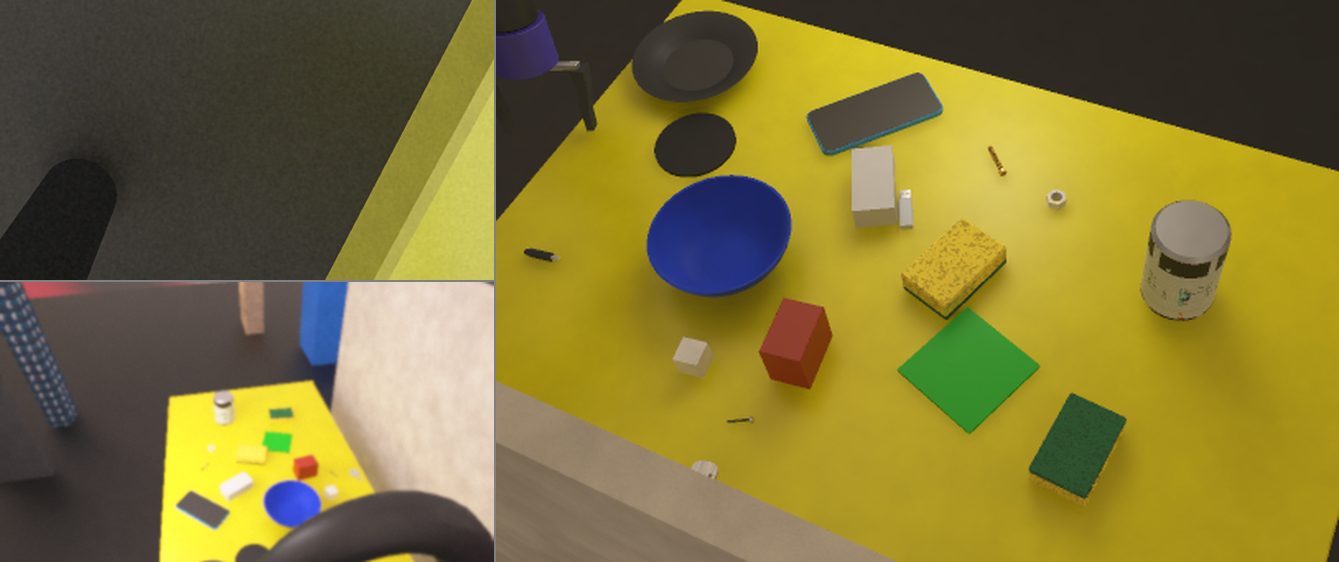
Is the spot at pixel x=430, y=4 more remote from the camera than the spot at pixel x=461, y=39?
Answer: Yep
From the camera, how far is the spot at pixel x=355, y=169? A rough figure will do.
Answer: 845 mm
So is the spot at pixel x=246, y=274 further from the camera than 1800 mm, would you say?
Answer: Nope
Need depth of the spot at pixel x=166, y=194 from the camera. A rough figure will do.
Answer: 847 mm
Is the spot at pixel x=139, y=273 more in the foreground than the spot at pixel x=378, y=203?
Answer: Nope
